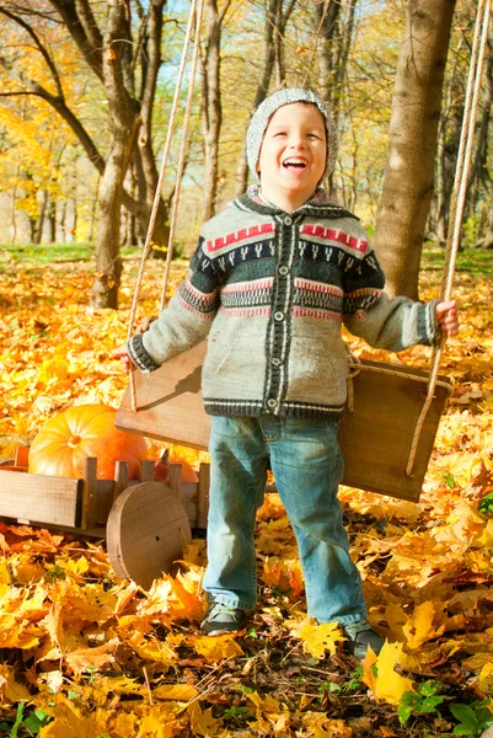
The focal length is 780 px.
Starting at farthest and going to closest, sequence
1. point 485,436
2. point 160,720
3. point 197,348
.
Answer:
point 485,436 → point 197,348 → point 160,720

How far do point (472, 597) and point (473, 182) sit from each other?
21770 millimetres

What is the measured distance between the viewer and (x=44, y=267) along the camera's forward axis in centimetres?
1438

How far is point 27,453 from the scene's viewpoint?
3.53 m

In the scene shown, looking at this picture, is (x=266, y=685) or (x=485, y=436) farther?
(x=485, y=436)

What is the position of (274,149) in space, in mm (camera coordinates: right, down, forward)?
(84, -652, 2305)

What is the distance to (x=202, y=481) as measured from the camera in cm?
326

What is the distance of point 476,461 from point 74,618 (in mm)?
2040

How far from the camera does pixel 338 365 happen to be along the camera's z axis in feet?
7.70

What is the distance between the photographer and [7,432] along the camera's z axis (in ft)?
15.7

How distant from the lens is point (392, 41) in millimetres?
20984

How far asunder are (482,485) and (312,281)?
1.67 metres

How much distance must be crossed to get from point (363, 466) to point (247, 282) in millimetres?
745

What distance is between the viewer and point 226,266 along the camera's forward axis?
2361mm

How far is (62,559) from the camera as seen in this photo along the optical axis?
119 inches

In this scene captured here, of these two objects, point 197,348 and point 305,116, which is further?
point 197,348

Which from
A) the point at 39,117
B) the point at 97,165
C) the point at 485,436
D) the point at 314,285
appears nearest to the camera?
the point at 314,285

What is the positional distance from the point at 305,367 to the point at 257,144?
71cm

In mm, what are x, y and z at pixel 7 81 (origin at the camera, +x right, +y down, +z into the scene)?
(-3819, -4597, 12414)

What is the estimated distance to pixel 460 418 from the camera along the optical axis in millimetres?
4402

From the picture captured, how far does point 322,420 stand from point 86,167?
128ft

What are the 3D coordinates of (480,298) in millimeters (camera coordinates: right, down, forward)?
(2634, -797, 8742)

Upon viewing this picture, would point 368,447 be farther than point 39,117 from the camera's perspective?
No
